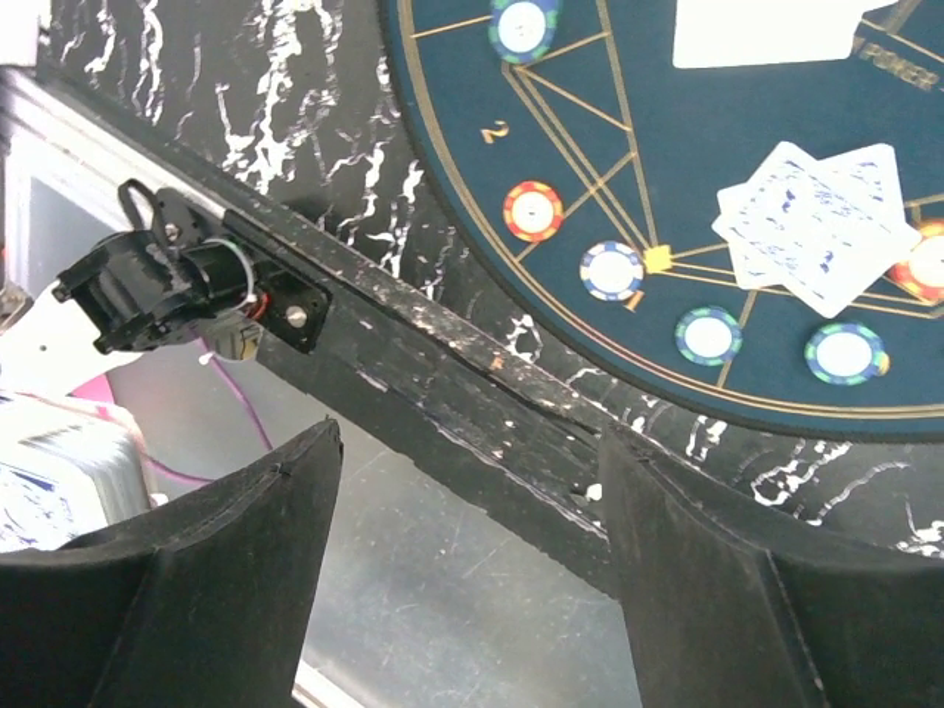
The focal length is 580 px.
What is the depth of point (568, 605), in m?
0.535
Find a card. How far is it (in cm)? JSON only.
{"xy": [823, 236], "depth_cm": 33.6}
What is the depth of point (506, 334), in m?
0.456
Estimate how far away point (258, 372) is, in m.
0.575
